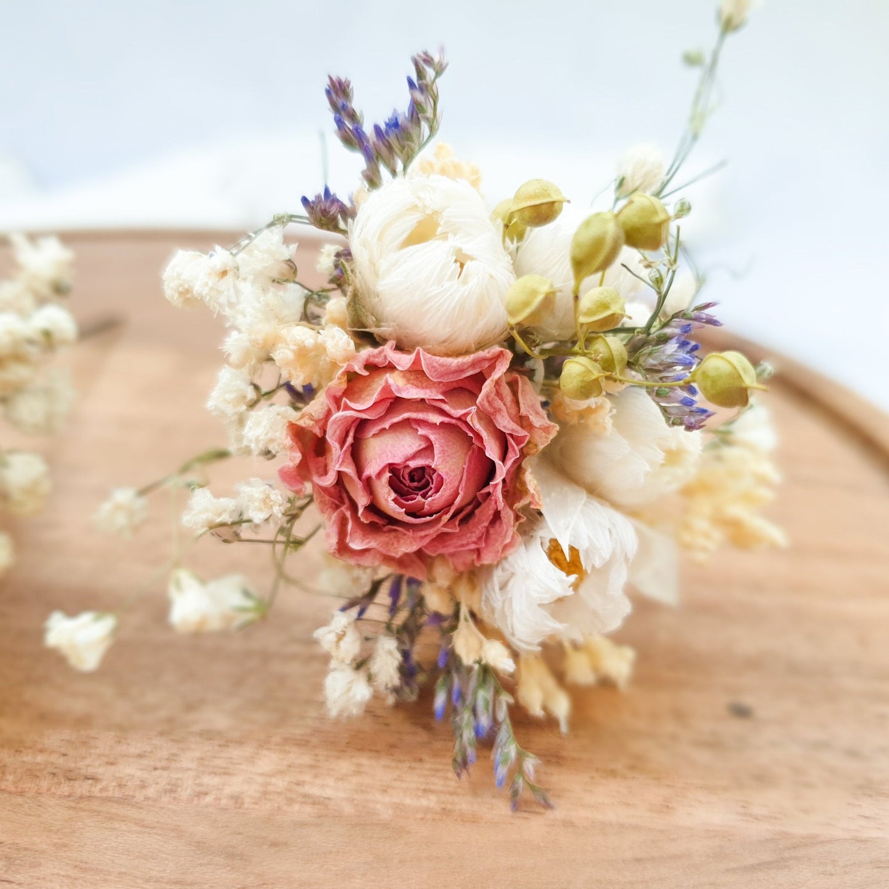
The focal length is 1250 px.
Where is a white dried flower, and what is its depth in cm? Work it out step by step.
Position in the image: (431, 266)
Edges: (390, 181), (470, 351)
Span in the image = √((470 − 390)² + (351 − 181)²) = 188 px
Real span ≈ 2.3 cm
Depth = focal length × real span ÷ span in the image = 1250 × 2.3 ÷ 188 = 15.3 cm
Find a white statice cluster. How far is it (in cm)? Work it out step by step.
Position in the image: (261, 333)
Edges: (238, 250), (287, 447)
Span in the image = √((287 − 238)² + (447 − 250)²) = 203 px
Real span ≈ 2.6 cm
Depth = focal length × real span ÷ span in the image = 1250 × 2.6 ÷ 203 = 16.0 cm
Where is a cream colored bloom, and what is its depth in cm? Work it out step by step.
Position in the image: (561, 568)
Edges: (525, 651), (593, 497)
Span in the image = √((593 − 525)² + (651 − 497)²) = 168 px
Real span ≈ 2.2 cm
Depth = focal length × real span ÷ span in the image = 1250 × 2.2 ÷ 168 = 16.4 cm
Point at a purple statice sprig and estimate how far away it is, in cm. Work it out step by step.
Position in the image: (483, 725)
Edges: (441, 651), (547, 807)
Span in the image = √((547 − 441)² + (807 − 651)²) = 189 px
Real span ≈ 2.5 cm
Depth = focal length × real span ÷ span in the image = 1250 × 2.5 ÷ 189 = 16.5 cm
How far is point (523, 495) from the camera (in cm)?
15.8
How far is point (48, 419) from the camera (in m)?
0.21
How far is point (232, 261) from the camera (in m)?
0.16
